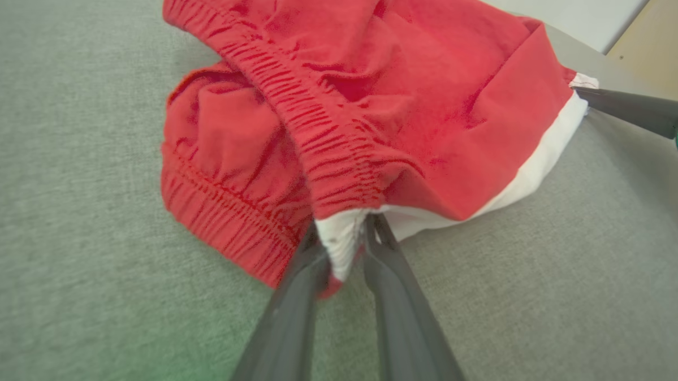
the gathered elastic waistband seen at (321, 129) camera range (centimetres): 10
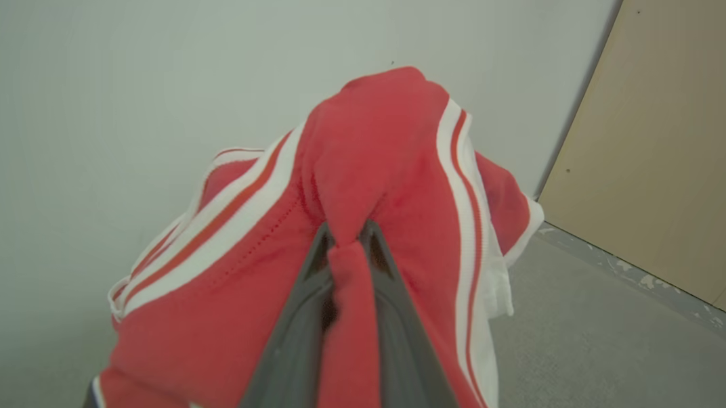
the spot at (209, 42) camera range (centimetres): 36
